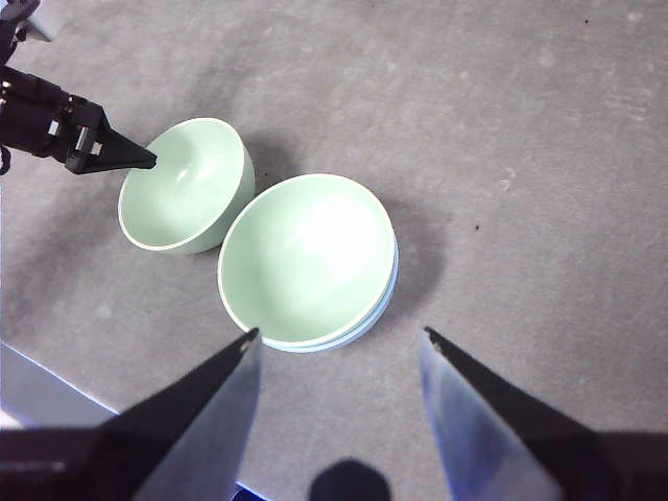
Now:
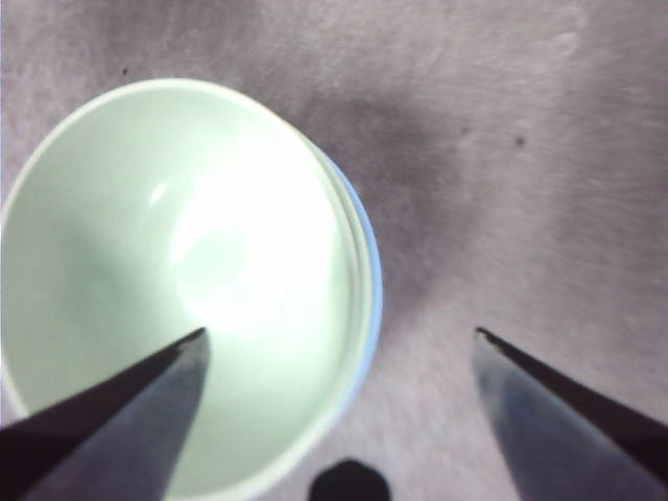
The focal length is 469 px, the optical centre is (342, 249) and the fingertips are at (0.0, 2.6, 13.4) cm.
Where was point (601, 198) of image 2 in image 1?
[515, 257]
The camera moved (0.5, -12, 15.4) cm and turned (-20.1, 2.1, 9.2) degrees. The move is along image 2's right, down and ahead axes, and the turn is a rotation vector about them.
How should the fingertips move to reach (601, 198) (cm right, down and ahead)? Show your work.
Match in image 1: (515, 257)
Lens distortion: small
Without the rotation = (515, 257) rotated by (20.1, -2.1, -9.2) degrees = (492, 59)
Disparity in y = 59 - 198 = -139 px
Pixels from centre = 59 - 249 = -190 px
Depth = (focal length · move down - pixels from centre · move ahead) / disparity = (469 · (-12) - (-190) · 15.4) / (-139) = (-5628 - (-2926)) / (-139) = -2702 / (-139) = 19.4 cm
Right of the camera = (x - centre x) · depth / focal length = (601 - 342) · 19.4 / 469 = 10.7 cm
Down from the camera = (y - centre y) · depth / focal length = (198 - 249) · 19.4 / 469 = -2.1 cm
Offset = (right, down, depth) - fingertips = (10.7, -2.1, 19.4) - (0.0, 2.6, 13.4) = (10.7, -4.7, 6.0) cm
Between the fingers? no
